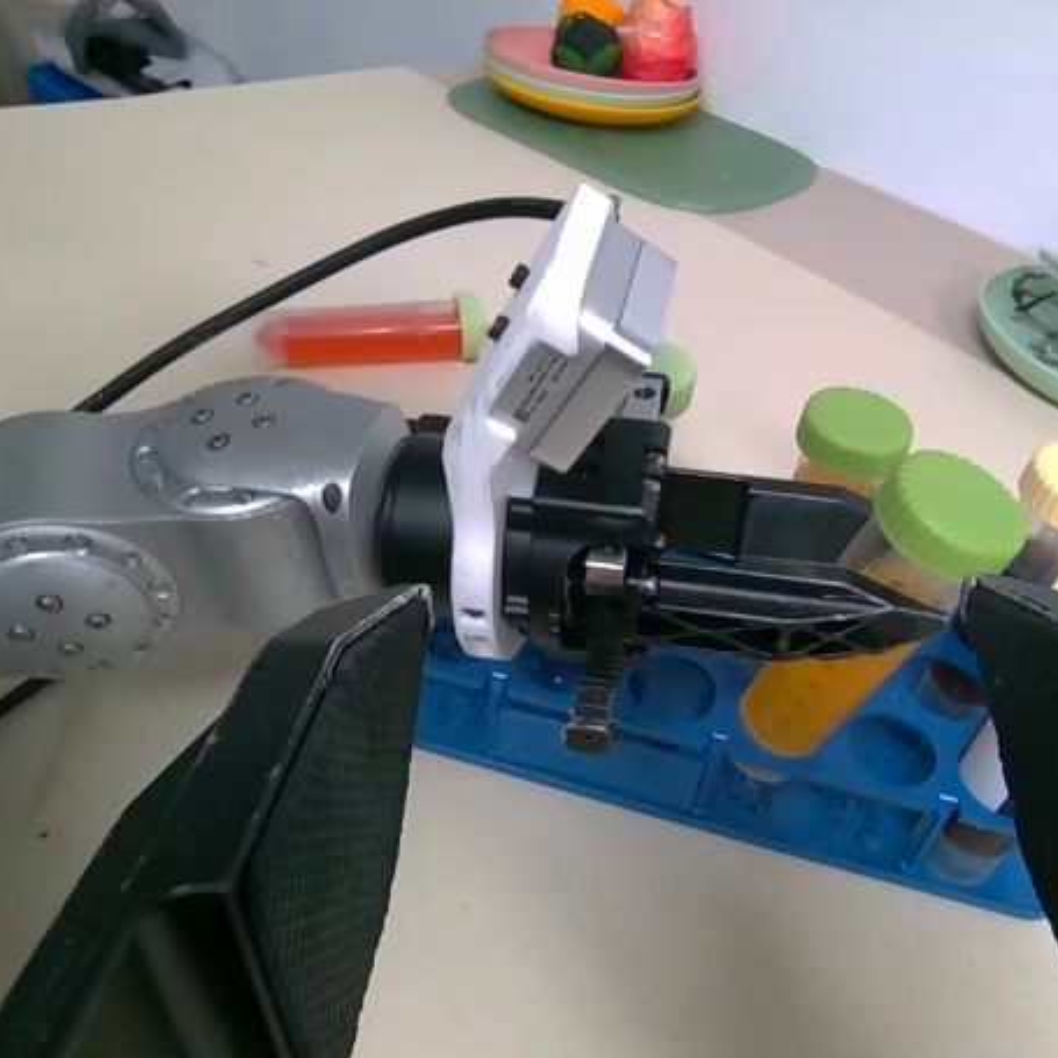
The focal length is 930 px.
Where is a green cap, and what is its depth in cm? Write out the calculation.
Position in the image: (945, 512)
Edges: (893, 474), (1008, 561)
Size in the image = √((1008 − 893)² + (561 − 474)²) = 144 px
True size ≈ 3.1 cm
Depth = focal length × true size / size in the image = 930 × 3.1 / 144 = 20.0 cm
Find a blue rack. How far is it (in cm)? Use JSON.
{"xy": [868, 808], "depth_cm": 27.8}
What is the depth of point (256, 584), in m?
0.214
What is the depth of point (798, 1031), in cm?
25.5
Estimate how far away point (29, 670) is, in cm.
21.6
